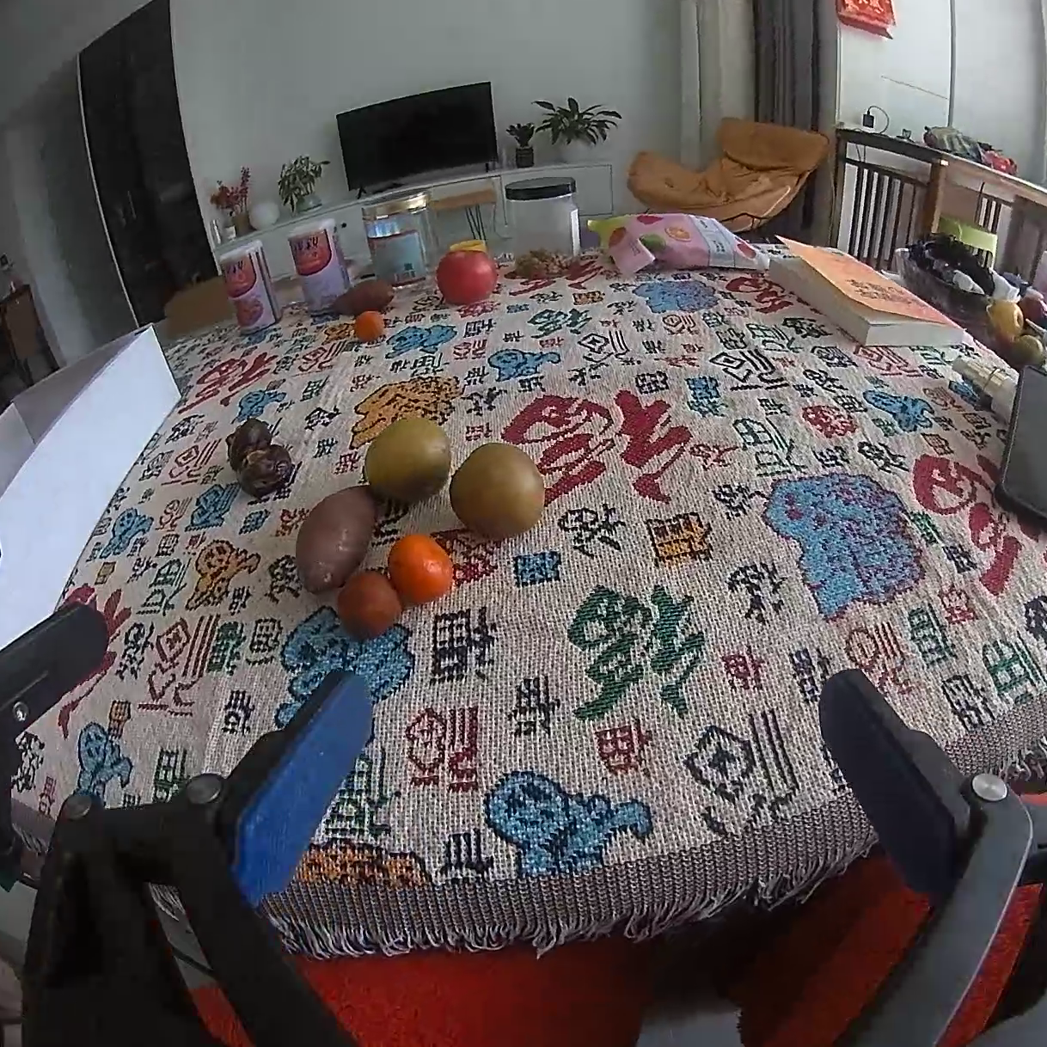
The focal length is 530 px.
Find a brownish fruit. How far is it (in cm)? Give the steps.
Pixel: (496, 490)
Opposite edges: (466, 459), (531, 525)
Apparent size = sqrt((531 - 466)**2 + (525 - 459)**2) = 93 px
Real size ~ 4.7 cm
Depth = focal length * real size / apparent size = 530 * 4.7 / 93 = 26.8 cm
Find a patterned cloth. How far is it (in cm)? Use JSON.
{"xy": [596, 746], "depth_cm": 19.5}
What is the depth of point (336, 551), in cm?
23.9
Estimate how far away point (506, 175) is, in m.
2.341
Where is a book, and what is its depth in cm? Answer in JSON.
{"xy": [849, 292], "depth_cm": 44.1}
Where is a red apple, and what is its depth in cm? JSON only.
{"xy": [467, 276], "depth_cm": 51.0}
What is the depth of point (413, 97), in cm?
201.9
